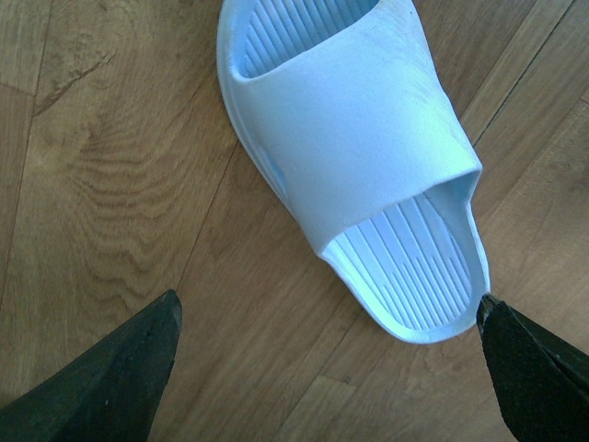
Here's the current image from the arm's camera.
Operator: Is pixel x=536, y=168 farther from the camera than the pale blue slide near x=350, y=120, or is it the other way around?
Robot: pixel x=536, y=168
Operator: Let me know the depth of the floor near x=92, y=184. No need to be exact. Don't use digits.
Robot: twenty-one centimetres
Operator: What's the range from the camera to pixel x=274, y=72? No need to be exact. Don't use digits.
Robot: fifteen centimetres
